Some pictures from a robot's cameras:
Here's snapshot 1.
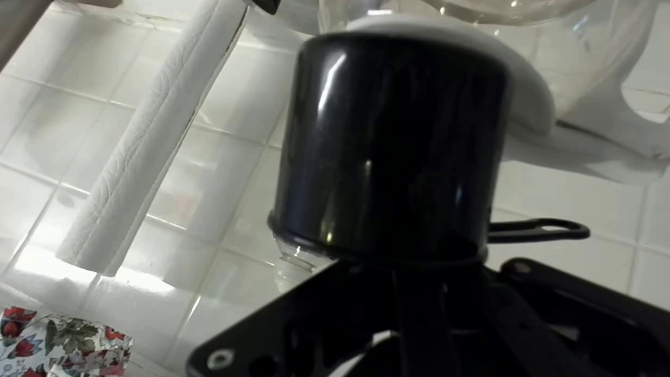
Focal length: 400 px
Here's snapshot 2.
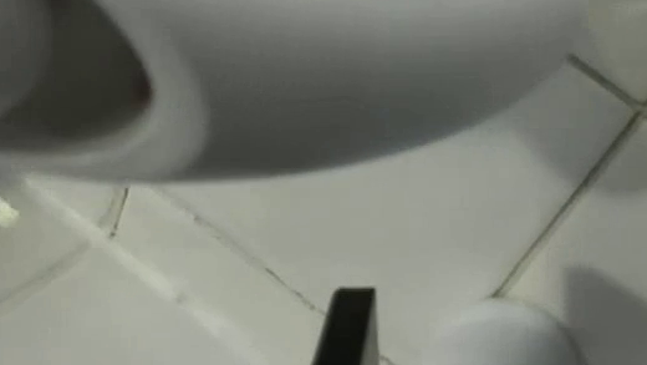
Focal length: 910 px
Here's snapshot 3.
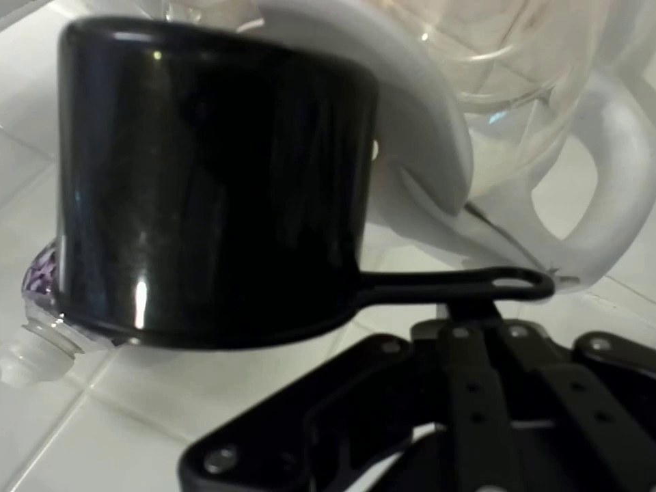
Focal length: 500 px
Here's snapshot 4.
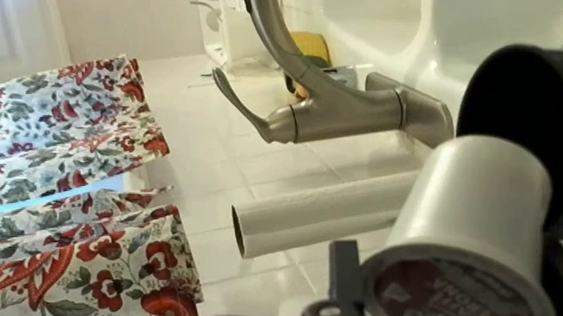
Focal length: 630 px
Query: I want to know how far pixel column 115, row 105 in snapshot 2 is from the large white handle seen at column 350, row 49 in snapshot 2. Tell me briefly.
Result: approx 0.026 m
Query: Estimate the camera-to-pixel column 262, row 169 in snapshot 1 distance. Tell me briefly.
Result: Depth: 0.389 m.
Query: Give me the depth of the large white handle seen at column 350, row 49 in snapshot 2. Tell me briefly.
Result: Somewhere near 0.103 m.
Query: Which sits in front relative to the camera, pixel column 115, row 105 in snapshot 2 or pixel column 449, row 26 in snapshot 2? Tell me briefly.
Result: Pixel column 115, row 105 in snapshot 2.
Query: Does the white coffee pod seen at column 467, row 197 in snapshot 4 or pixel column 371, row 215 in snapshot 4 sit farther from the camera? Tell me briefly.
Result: The farther one is pixel column 371, row 215 in snapshot 4.
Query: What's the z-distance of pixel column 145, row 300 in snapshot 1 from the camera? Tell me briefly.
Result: Depth: 0.373 m.
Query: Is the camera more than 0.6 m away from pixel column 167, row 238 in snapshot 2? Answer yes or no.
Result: no
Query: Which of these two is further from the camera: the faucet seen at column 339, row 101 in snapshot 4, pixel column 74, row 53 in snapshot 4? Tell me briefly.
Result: I'd go with pixel column 74, row 53 in snapshot 4.
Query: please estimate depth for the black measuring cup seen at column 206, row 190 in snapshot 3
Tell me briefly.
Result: The black measuring cup seen at column 206, row 190 in snapshot 3 sits about 0.104 m away.
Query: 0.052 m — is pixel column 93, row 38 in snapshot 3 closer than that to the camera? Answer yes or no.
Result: no
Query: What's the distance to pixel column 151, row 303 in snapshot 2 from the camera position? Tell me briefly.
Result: Somewhere near 0.288 m.
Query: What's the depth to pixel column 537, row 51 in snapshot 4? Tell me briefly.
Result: Estimated at 0.220 m.
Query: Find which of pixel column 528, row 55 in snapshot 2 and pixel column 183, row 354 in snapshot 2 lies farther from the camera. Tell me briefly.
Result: Pixel column 183, row 354 in snapshot 2 is the farther one.
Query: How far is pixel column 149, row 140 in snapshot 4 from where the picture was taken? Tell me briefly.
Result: That's 0.748 m.
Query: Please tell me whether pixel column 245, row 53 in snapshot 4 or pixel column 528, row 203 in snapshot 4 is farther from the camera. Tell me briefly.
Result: The farther one is pixel column 245, row 53 in snapshot 4.
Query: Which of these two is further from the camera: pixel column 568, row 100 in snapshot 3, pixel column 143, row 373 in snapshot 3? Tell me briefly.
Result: Pixel column 143, row 373 in snapshot 3, I'd say.
